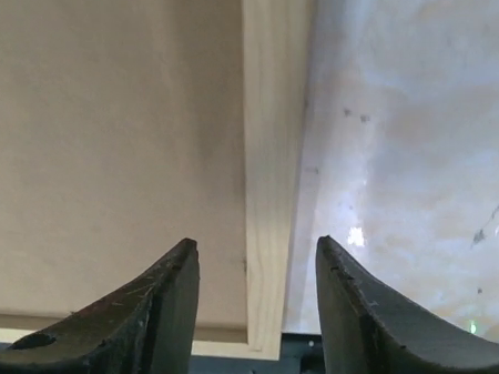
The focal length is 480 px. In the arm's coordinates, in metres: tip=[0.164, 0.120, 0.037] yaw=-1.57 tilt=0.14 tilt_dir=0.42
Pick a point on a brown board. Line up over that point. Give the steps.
Brown board: at (22, 88)
Spot straight below the gripper: (260, 202)
Offset right in the picture ≈ -0.069 m
Offset up in the picture ≈ 0.041 m
Picture right, in the arm's axes = (cos(yaw), sin(yaw)) = (cos(-1.57), sin(-1.57)) = (0.001, -1.000)
Picture up, in the arm's axes = (-sin(yaw), cos(yaw)) = (1.000, 0.001)
Move = offset right * picture right + offset up * picture up = -0.069 * (0.001, -1.000) + 0.041 * (1.000, 0.001) = (0.041, 0.069) m
Target = tip + move = (0.164, 0.120) + (0.041, 0.069) = (0.205, 0.189) m
Distance to move = sqrt(0.041^2 + 0.069^2) = 0.080 m
Lined up before moving (within 0.02 m)? 0.080 >= 0.02, so no
